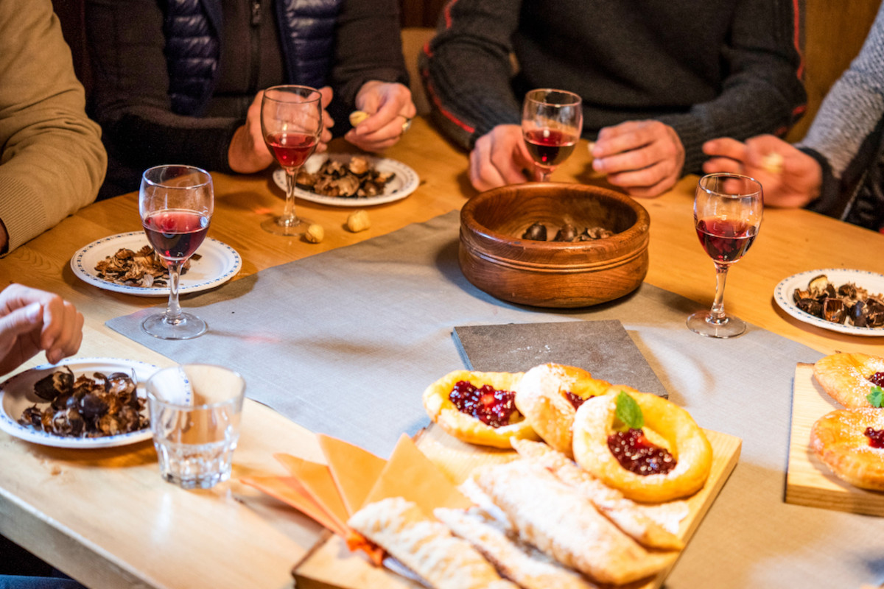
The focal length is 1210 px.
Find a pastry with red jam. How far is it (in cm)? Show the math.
Pixel: (642, 445)
Edge pixels: (574, 417), (707, 473)
Size in the image = √((707 − 574)² + (473 − 417)²) = 144 px
Physical size ≈ 10.8 cm
Depth = focal length × physical size ÷ size in the image = 1210 × 10.8 ÷ 144 = 90.8 cm
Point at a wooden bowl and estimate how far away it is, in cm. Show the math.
Pixel: (552, 259)
Edge pixels: (460, 241), (646, 248)
Size in the image = √((646 − 460)² + (248 − 241)²) = 186 px
Physical size ≈ 18.4 cm
Depth = focal length × physical size ÷ size in the image = 1210 × 18.4 ÷ 186 = 119.7 cm
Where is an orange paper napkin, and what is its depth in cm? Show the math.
Pixel: (358, 485)
Edge pixels: (244, 483), (454, 485)
Size in the image = √((454 − 244)² + (485 − 483)²) = 210 px
Physical size ≈ 15.1 cm
Depth = focal length × physical size ÷ size in the image = 1210 × 15.1 ÷ 210 = 87.0 cm
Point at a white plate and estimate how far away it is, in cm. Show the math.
Pixel: (191, 281)
Edge pixels: (71, 261), (240, 266)
Size in the image = √((240 − 71)² + (266 − 261)²) = 169 px
Physical size ≈ 17.1 cm
Depth = focal length × physical size ÷ size in the image = 1210 × 17.1 ÷ 169 = 122.4 cm
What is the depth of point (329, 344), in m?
1.112
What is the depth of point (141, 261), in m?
1.206
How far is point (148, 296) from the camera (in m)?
1.178
